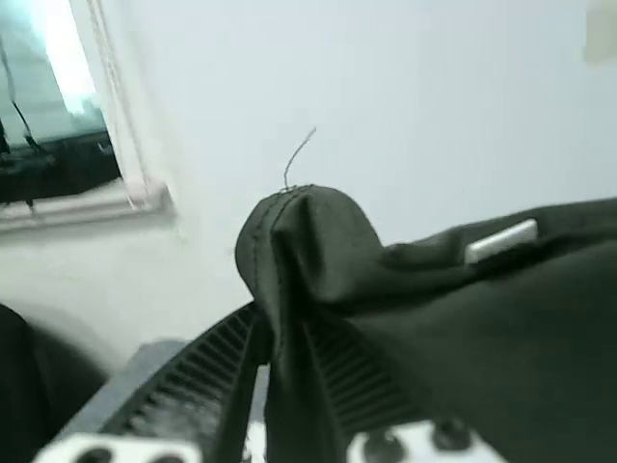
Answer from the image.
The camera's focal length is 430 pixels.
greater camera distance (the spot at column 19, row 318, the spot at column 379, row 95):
The spot at column 19, row 318
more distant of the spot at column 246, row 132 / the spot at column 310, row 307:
The spot at column 246, row 132
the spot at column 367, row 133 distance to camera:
53 cm
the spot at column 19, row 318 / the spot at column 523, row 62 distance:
74 cm
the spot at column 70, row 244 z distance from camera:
66 cm
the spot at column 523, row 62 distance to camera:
48 cm
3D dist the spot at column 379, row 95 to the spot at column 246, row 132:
17 cm
